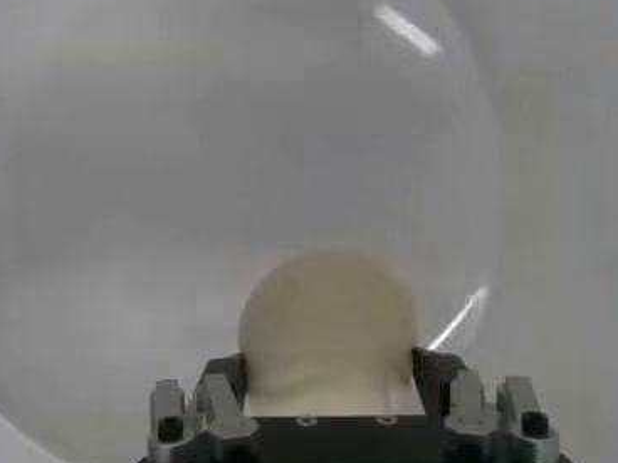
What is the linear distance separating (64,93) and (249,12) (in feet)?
0.347

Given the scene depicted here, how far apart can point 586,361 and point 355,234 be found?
0.196 metres

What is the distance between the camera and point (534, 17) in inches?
14.05

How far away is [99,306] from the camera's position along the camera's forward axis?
287 millimetres

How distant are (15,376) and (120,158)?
122mm

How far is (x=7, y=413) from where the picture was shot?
27.5cm

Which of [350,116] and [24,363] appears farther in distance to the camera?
[350,116]

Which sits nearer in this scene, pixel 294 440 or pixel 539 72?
pixel 294 440

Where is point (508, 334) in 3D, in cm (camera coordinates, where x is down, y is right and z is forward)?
(6.7, 12.9, 35.9)

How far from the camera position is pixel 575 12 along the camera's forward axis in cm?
36.6

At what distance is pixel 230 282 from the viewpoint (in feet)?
1.002

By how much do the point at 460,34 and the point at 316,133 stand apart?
10.7 cm

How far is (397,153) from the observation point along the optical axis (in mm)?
330

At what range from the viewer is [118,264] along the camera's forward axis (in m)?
0.289

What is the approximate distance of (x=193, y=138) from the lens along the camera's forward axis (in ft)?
0.975

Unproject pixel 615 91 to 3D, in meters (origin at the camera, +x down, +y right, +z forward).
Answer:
(-0.096, 0.210, 0.378)

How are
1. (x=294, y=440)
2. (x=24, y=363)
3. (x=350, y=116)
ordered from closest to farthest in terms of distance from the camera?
(x=294, y=440) → (x=24, y=363) → (x=350, y=116)

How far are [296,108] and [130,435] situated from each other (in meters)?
0.200

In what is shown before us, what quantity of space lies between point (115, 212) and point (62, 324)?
0.208 feet

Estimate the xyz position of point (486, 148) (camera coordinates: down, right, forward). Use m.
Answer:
(-0.051, 0.110, 0.344)

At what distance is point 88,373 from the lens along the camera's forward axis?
0.940 ft

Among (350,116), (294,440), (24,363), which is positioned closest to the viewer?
(294,440)
